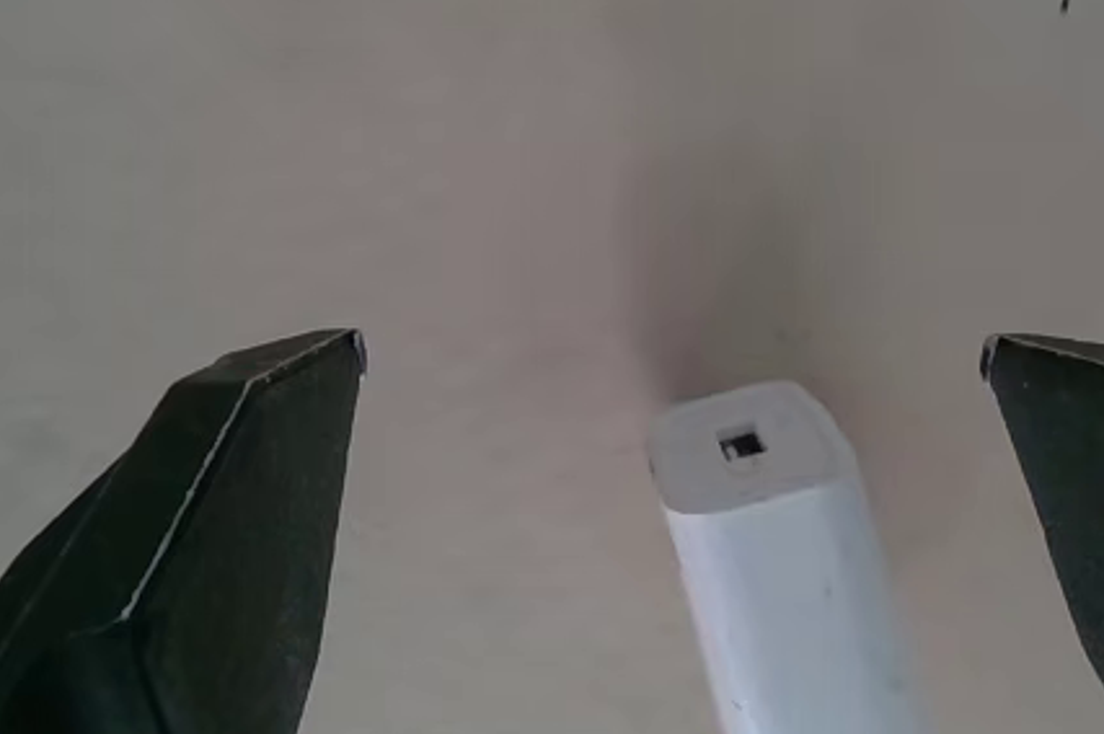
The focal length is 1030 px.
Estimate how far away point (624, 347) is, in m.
0.14
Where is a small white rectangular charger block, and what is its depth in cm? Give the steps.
Location: (774, 603)
Edge pixels: (698, 645), (890, 593)
Size in pixels = √((890 − 698)² + (645 − 593)²) = 199 px
Actual size ≈ 2.3 cm
Depth = focal length × actual size / size in pixels = 1030 × 2.3 / 199 = 11.9 cm
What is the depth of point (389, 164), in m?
0.14
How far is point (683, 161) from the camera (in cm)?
13.5
